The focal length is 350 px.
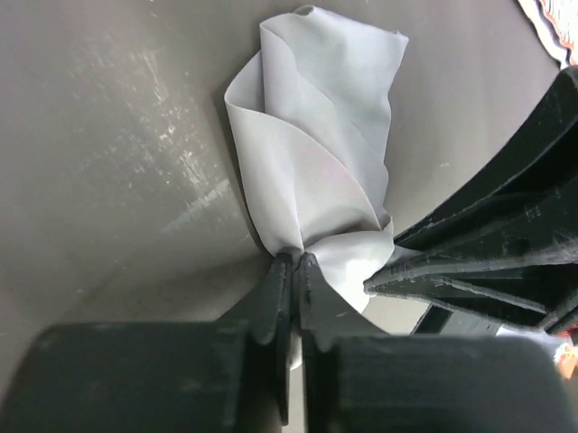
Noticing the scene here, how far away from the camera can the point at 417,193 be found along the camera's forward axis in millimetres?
219

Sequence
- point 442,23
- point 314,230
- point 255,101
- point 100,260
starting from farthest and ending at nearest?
1. point 442,23
2. point 314,230
3. point 255,101
4. point 100,260

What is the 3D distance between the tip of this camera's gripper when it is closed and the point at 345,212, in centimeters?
3.1

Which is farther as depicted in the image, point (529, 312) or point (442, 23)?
point (442, 23)

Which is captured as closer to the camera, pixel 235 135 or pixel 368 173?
pixel 235 135

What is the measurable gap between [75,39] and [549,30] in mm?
367

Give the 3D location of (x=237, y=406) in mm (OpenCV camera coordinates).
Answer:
(-6, 21, 40)

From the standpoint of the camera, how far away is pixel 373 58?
150 millimetres

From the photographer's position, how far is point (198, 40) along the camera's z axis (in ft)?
0.358

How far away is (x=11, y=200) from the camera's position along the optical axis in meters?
0.087

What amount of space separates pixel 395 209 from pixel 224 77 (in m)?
0.128

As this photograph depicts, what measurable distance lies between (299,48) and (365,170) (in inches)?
2.45

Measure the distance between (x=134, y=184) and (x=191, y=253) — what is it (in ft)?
0.103

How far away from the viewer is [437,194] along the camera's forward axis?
0.778 ft

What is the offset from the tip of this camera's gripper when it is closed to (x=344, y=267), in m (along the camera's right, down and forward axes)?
(0.021, 0.003, 0.005)

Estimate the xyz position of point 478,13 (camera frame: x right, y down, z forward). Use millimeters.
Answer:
(118, -130, 223)

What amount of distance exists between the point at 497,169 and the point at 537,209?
2.7 cm

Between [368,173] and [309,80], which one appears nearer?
[309,80]

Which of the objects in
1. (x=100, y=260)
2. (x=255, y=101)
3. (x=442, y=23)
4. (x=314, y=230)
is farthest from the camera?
(x=442, y=23)

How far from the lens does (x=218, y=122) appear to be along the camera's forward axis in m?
0.120

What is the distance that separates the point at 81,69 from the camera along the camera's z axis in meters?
0.091

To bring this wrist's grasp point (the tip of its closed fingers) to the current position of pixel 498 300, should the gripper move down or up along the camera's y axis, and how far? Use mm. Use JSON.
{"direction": "down", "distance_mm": 20}

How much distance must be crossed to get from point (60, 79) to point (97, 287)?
5.8 cm

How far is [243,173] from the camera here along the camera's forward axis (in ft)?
0.415

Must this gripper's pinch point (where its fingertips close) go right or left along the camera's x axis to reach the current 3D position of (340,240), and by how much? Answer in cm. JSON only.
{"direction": "right", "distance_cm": 1.9}

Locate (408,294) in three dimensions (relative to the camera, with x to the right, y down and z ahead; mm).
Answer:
(57, 38, 173)

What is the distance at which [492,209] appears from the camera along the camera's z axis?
0.459 feet
